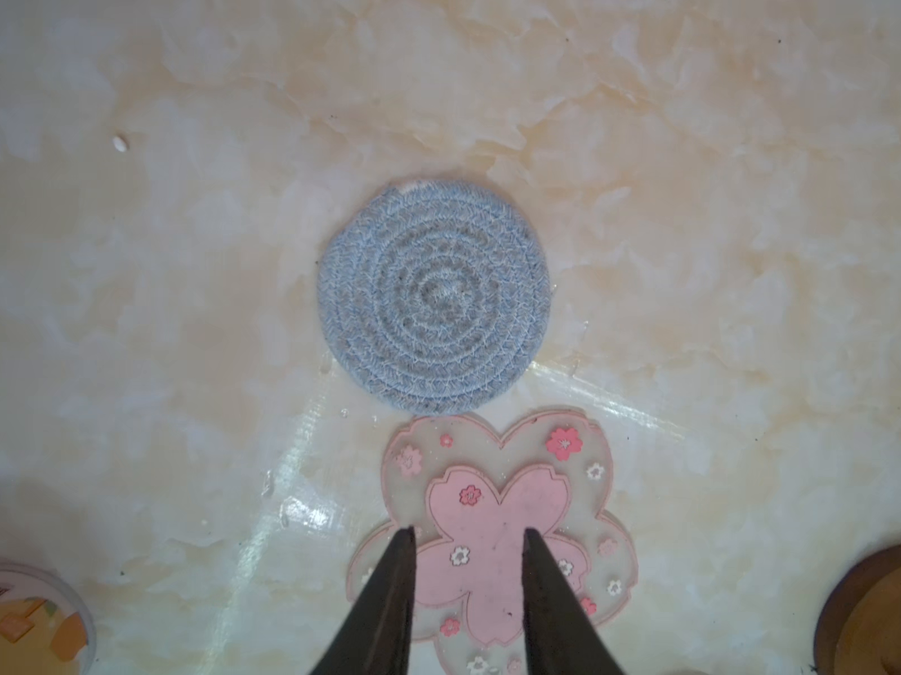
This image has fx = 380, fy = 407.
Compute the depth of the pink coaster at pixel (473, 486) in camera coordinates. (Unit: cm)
19.6 centimeters.

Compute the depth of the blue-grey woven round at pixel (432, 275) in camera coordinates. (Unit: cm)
17.9 centimeters.

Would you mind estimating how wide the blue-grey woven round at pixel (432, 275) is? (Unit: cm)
10.8 centimeters.

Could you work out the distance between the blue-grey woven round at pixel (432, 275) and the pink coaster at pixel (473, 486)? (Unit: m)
0.103 meters.

